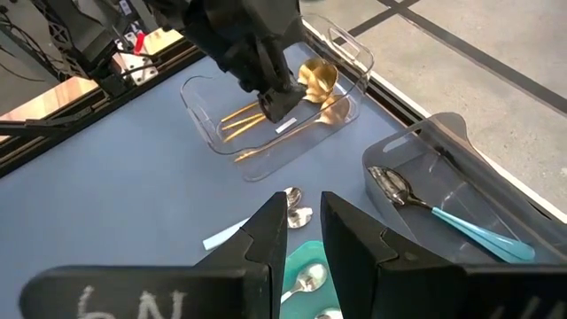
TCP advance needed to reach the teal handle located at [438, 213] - 21.3 centimetres
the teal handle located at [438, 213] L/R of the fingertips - Right
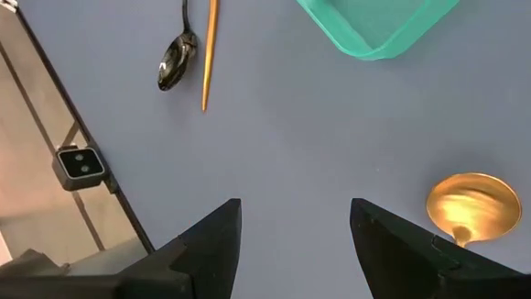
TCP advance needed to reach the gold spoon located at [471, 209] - 6.5 centimetres
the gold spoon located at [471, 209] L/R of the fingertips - Right
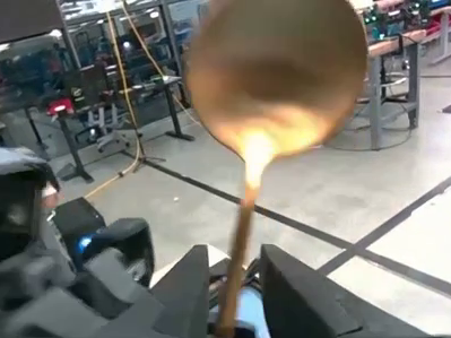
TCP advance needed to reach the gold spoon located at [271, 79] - 6.3 centimetres
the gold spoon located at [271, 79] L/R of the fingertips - Right
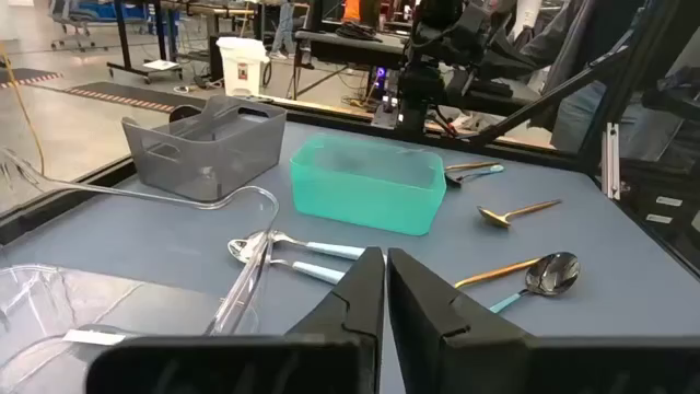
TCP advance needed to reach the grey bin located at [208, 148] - 29.9 centimetres
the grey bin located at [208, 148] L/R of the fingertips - Left
